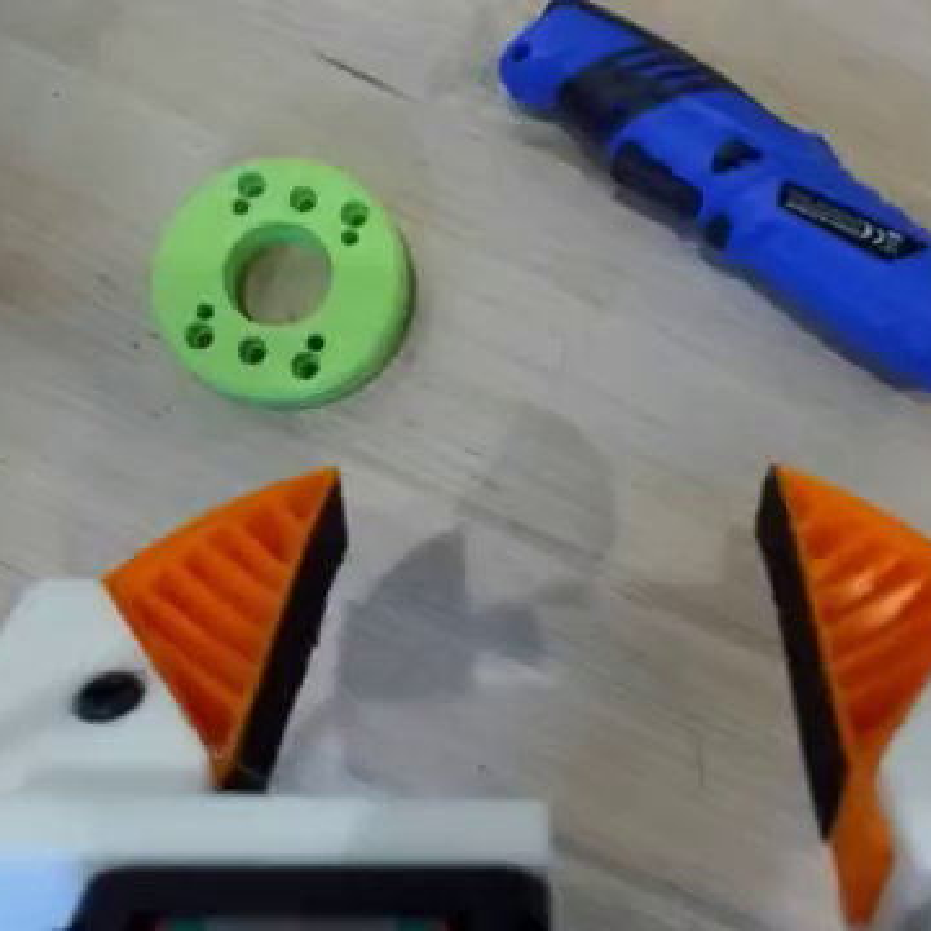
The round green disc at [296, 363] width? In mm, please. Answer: 89 mm.
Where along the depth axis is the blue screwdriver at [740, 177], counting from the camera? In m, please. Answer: 0.320 m.
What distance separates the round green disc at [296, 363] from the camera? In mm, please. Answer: 329 mm.
